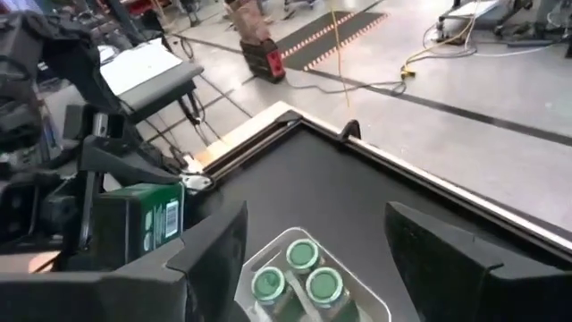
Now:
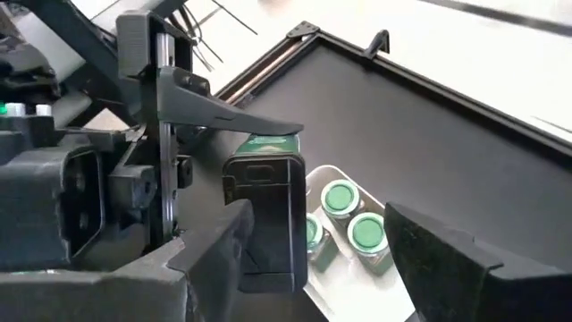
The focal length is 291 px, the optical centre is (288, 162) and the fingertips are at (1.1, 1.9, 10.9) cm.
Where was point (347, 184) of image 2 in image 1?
[309, 243]
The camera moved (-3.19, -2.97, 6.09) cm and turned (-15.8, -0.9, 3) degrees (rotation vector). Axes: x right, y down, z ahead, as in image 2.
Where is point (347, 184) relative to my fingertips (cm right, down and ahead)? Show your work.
In image 1: (309, 243)
Lens distortion: small
With the camera's turn undone = (309, 243) rotated by (15.8, 0.9, -3) degrees = (315, 160)
Shift in x = 315 − 347 = -32 px
Pixels from centre = 315 − 288 = 27 px
Depth = (focal length × move right − pixels from centre × move ahead) / shift = (291 × (-3.19) − 27 × 6.09) / (-32) = (-928.29 − 164.43) / (-32) = -1092.72 / (-32) = 34.1 cm
Right of the camera = (x − centre x) × depth / focal length = (347 − 288) × 34.1 / 291 = 6.9 cm
Down from the camera = (y − centre y) × depth / focal length = (184 − 162) × 34.1 / 291 = 2.6 cm
Offset = (right, down, depth) − fingertips = (6.9, 2.6, 34.1) − (1.1, 1.9, 10.9) = (5.8, 0.7, 23.2) cm
Between the fingers? no
